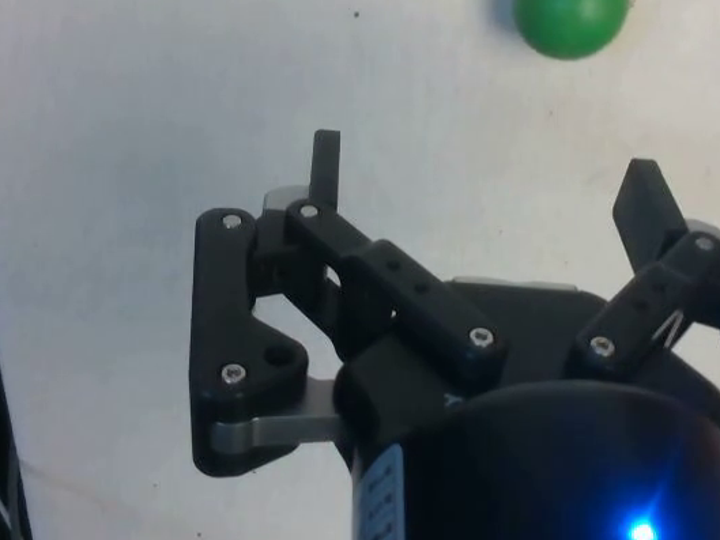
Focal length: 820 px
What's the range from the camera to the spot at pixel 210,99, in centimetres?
37.9 centimetres
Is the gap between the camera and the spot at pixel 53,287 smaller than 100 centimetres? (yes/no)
yes
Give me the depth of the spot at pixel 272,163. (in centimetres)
39.9 centimetres
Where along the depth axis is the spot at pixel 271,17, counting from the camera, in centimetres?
35.4 centimetres
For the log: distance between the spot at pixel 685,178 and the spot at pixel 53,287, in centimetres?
33.1 centimetres
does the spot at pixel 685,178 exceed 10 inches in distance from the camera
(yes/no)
yes
